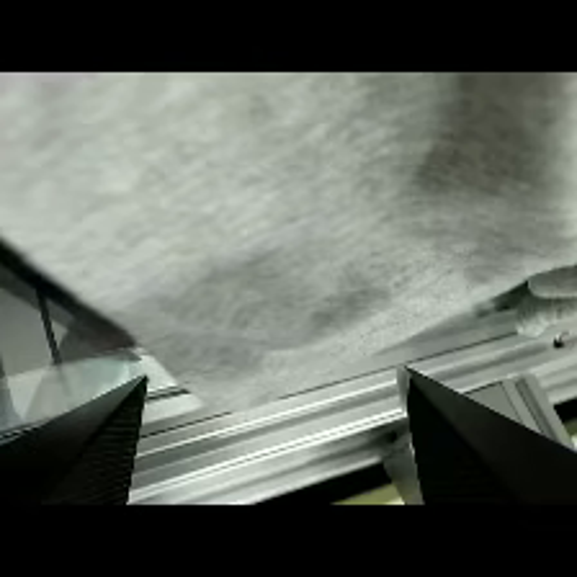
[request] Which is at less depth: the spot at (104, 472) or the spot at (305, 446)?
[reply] the spot at (104, 472)
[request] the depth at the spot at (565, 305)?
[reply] about 0.258 m
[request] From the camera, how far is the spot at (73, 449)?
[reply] about 0.117 m
